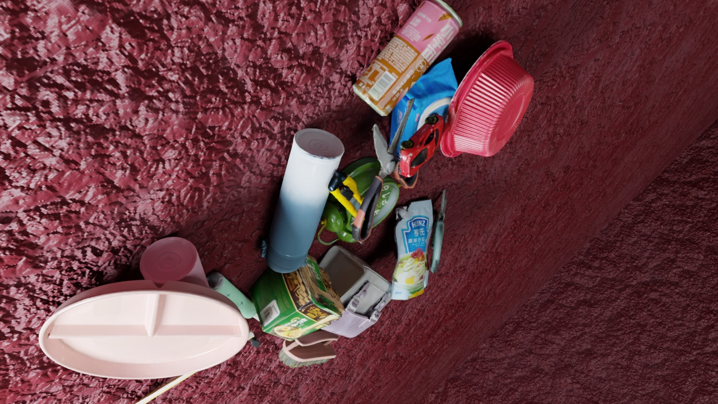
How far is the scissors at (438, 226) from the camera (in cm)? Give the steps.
Opposite edges: (444, 189), (432, 273)
True span across the view ≈ 17.2 cm
Span in pixels = √((444 - 432)² + (273 - 189)²) = 85 px
Focal length ≈ 510 px
Depth = focal length · true span / span in pixels = 510 · 17.2 / 85 = 103.2 cm
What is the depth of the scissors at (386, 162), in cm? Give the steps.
Opposite edges: (413, 99), (357, 241)
True span across the view ≈ 21.0 cm
Span in pixels = √((413 - 357)² + (241 - 99)²) = 153 px
Depth = focal length · true span / span in pixels = 510 · 21.0 / 153 = 70.0 cm
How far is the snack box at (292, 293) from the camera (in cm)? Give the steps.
Opposite edges: (259, 319), (335, 291)
True span across the view ≈ 12.8 cm
Span in pixels = √((335 - 259)² + (319 - 291)²) = 81 px
Depth = focal length · true span / span in pixels = 510 · 12.8 / 81 = 80.6 cm
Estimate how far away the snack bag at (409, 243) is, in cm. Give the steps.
Opposite edges: (415, 201), (409, 298)
True span across the view ≈ 19.0 cm
Span in pixels = √((415 - 409)² + (298 - 201)²) = 97 px
Depth = focal length · true span / span in pixels = 510 · 19.0 / 97 = 99.9 cm
